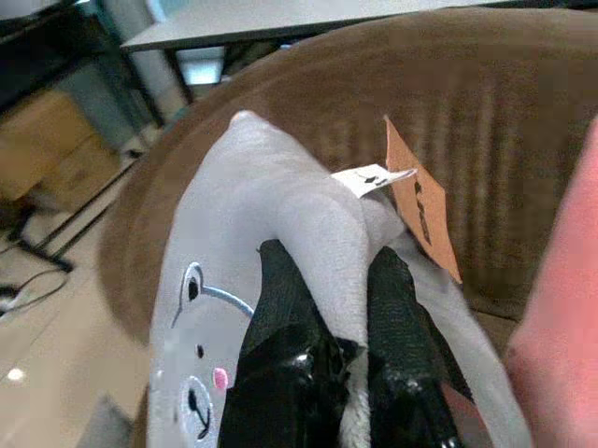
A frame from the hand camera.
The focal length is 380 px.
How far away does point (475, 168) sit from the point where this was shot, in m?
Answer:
0.457 m from the camera.
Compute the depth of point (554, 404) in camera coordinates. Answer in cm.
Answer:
I'd estimate 30.7 cm.
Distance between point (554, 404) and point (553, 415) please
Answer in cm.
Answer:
0.9 cm or so.
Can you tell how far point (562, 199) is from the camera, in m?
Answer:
Maybe 0.417 m.
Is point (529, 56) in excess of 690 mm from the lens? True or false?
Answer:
false
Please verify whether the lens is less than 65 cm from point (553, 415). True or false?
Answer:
true
